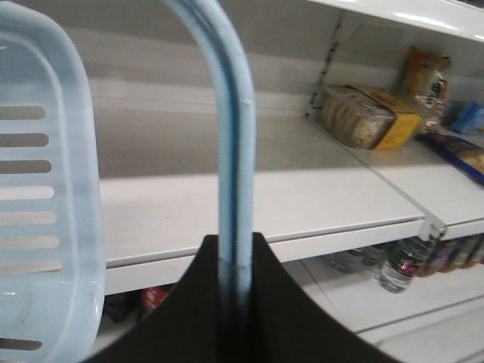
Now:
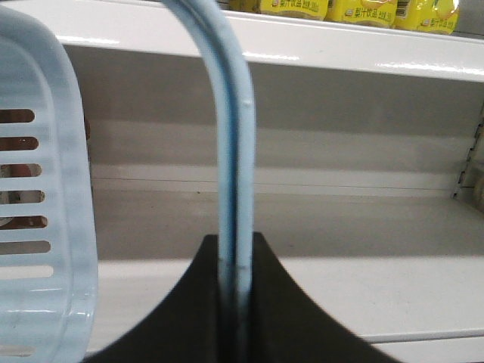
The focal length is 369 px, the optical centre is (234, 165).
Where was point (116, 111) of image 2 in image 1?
out of view
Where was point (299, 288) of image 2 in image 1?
on the gripper
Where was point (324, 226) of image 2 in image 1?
[190, 148]
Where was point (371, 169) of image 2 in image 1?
hidden
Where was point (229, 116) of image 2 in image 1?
moved
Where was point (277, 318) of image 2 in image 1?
on the gripper
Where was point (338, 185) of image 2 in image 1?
[206, 106]
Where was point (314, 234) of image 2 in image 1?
[181, 156]
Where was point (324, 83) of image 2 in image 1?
out of view
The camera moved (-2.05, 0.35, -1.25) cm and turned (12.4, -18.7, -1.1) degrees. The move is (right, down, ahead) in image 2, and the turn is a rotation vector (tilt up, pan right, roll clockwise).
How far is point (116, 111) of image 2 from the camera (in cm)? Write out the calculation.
Same point in image 1: out of view, so can't triangulate
Estimated depth ≈ 62.0 cm
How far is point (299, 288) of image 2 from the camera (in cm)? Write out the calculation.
Same point in image 1: it moves with the camera, so can't triangulate
Estimated depth ≈ 8.9 cm
